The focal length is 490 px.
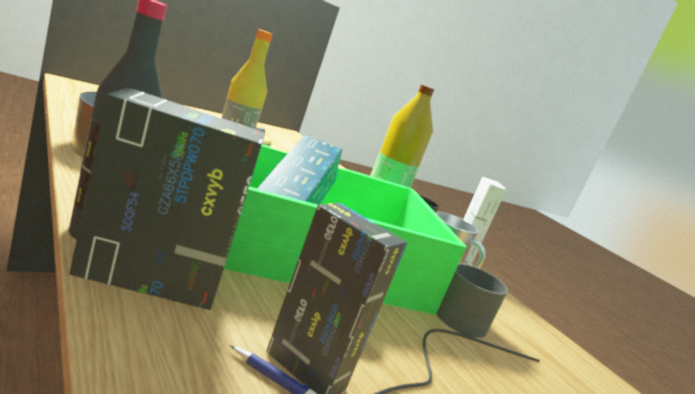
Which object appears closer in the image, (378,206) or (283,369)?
(283,369)

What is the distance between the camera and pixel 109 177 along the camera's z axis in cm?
51.2

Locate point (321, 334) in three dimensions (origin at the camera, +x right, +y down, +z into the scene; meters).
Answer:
(-0.026, 0.136, 0.491)

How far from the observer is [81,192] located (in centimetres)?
59.9

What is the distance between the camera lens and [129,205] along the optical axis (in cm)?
52.4

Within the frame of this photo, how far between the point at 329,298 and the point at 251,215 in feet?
0.70

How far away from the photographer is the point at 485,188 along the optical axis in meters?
0.96

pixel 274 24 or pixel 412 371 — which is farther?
pixel 274 24

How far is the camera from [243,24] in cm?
150.3

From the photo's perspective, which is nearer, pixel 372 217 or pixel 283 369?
pixel 283 369

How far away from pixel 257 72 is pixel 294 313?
0.64 meters

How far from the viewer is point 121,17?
1.34 metres

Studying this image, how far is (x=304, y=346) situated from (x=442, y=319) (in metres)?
0.31

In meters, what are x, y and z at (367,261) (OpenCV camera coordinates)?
(0.019, 0.059, 0.457)

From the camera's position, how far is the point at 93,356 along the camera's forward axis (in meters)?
0.45

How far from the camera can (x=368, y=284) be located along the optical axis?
458mm

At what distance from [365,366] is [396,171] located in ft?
1.62
